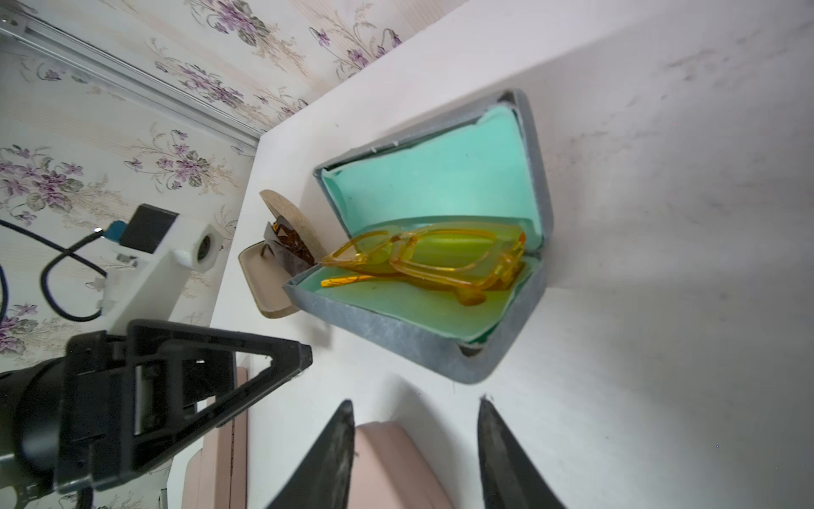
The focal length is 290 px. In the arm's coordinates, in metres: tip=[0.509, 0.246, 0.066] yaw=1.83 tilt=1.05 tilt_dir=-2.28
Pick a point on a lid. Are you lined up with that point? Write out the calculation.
Lid: at (459, 166)
Going straight down, the gripper lands at: (496, 400)
Gap right in the picture ≈ 0.009 m (measured in the arm's xy plane; from this camera angle, the point appears left of the landing spot)
Gap up in the picture ≈ 0.099 m
Picture right, in the arm's axes = (cos(yaw), sin(yaw)) = (cos(1.83), sin(1.83)) = (-0.256, 0.967)
Picture up, in the arm's axes = (-sin(yaw), cos(yaw)) = (-0.967, -0.256)
Move = gap right × picture right + gap up × picture up = 0.009 × (-0.256, 0.967) + 0.099 × (-0.967, -0.256) = (-0.098, -0.017) m
Target = tip + move = (0.509, 0.246) + (-0.098, -0.017) = (0.411, 0.229) m
Length of the move = √((-0.098)² + (-0.017)²) = 0.099 m
Lined up (within 0.02 m)? 0.099 ≥ 0.02, so no
